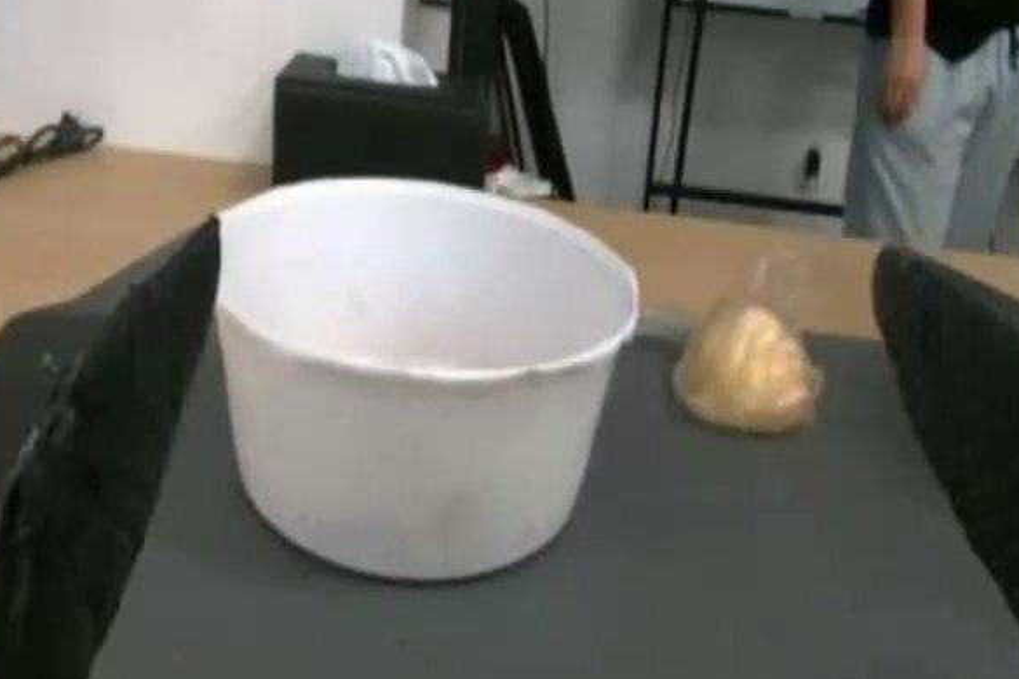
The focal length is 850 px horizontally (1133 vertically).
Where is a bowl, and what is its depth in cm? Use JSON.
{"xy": [424, 376], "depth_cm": 34.3}
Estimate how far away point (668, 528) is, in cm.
45.0
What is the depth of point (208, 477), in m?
0.44
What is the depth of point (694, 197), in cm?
280.9
